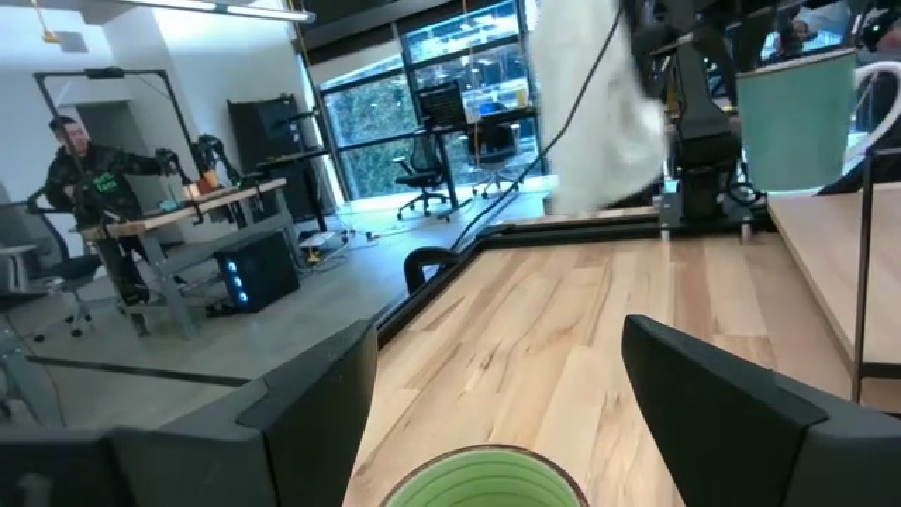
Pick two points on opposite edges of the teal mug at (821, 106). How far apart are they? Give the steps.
Real span ≈ 12.1 cm
Opposite edges: (810, 57), (838, 178)
Span in the image = √((838 - 810)² + (178 - 57)²) = 124 px
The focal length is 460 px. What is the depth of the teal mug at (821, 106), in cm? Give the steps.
Depth = focal length · real span / span in the image = 460 · 12.1 / 124 = 44.9 cm
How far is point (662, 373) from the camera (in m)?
0.088
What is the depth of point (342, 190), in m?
5.411
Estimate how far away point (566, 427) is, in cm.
35.7
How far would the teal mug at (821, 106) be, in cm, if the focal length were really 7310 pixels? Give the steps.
Depth = focal length · real span / span in the image = 7310 · 12.1 / 124 = 713.3 cm
